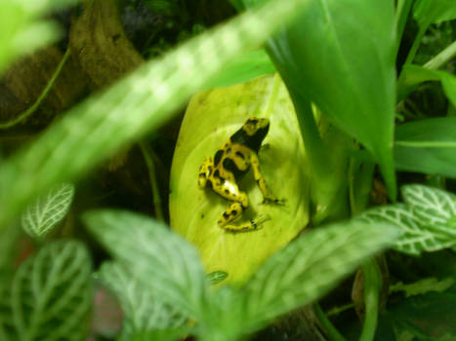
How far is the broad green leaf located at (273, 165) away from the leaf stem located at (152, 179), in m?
About 0.048 m
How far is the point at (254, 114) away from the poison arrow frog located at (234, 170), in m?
About 0.023 m
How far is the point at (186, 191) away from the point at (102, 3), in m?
About 0.077 m
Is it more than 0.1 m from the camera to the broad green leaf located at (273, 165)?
Yes
